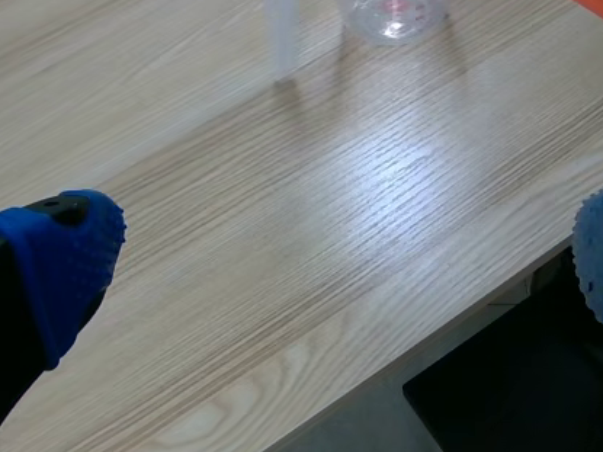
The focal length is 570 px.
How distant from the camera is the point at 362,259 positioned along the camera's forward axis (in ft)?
1.029

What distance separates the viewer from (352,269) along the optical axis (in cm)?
31.2

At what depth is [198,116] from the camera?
1.273 ft

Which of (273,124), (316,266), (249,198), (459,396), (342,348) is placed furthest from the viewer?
(459,396)

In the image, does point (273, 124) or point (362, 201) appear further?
point (273, 124)

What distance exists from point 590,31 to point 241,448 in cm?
32.8

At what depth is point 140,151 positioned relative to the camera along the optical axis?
38.2cm

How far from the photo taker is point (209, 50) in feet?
1.378

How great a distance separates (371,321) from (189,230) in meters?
0.123

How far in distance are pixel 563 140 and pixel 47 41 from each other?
15.73 inches

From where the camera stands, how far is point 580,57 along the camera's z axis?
0.352m

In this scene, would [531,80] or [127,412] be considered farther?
[531,80]

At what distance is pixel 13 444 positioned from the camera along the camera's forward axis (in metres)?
0.300

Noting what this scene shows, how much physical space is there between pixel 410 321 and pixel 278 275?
0.249 ft

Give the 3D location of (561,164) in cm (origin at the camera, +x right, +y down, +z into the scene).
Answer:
(14.6, -3.4, 31.8)

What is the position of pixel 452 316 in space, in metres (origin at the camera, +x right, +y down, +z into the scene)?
(0.076, 0.045, 0.289)

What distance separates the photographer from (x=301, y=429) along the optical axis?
0.279 meters

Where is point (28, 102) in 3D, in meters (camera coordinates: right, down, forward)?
(-0.207, -0.094, 0.428)

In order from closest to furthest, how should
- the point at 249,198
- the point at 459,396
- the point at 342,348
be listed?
the point at 342,348
the point at 249,198
the point at 459,396

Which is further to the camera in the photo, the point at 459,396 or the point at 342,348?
the point at 459,396

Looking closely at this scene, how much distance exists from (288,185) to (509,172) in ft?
0.421

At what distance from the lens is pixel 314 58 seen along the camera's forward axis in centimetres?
39.5

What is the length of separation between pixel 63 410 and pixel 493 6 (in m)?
0.369
